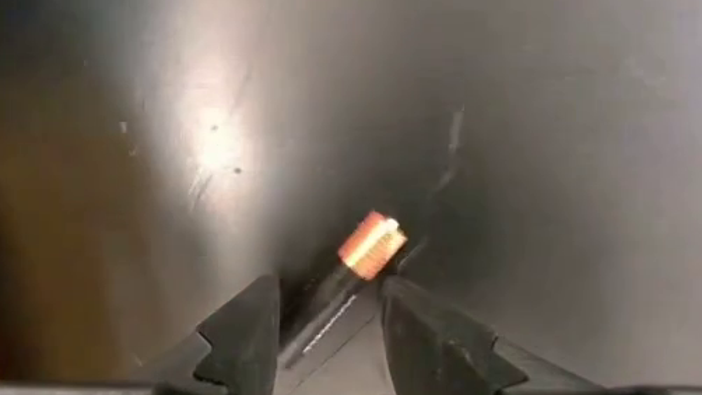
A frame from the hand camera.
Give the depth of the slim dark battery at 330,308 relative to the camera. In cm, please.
approx. 11.6 cm
